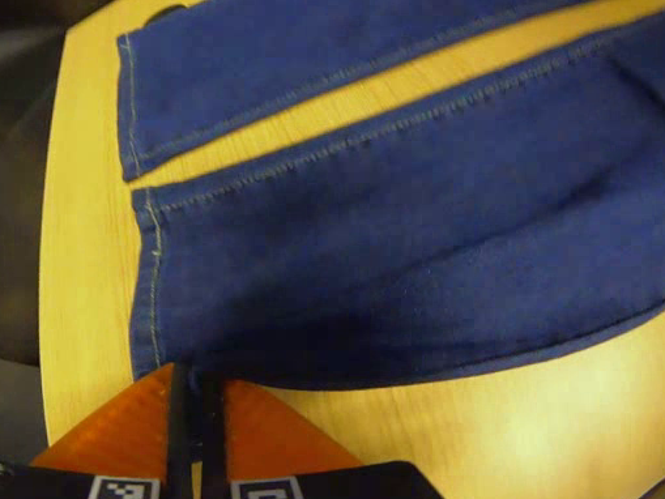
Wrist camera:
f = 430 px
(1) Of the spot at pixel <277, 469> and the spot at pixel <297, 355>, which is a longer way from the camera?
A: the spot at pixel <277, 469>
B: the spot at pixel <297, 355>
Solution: B
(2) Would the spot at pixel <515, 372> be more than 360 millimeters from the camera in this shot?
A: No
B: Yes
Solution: A
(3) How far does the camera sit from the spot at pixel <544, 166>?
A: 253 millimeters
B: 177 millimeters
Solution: B
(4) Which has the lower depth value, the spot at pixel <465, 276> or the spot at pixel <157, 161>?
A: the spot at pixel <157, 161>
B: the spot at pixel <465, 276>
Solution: B
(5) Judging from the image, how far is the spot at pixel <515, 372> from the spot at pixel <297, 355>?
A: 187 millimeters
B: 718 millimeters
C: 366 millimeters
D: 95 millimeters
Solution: D
